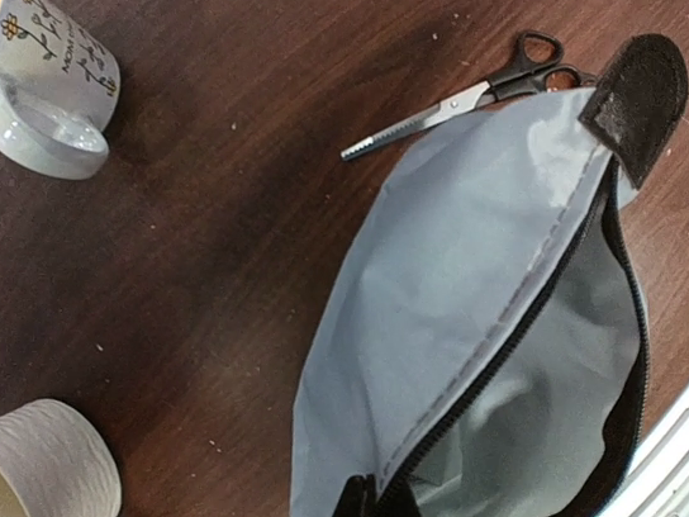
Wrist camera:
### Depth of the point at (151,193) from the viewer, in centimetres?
23.9cm

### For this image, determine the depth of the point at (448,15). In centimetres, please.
22.9cm

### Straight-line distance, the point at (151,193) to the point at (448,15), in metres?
0.211m

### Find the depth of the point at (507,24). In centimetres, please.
22.6cm

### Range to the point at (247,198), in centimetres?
23.4cm

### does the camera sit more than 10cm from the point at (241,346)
yes

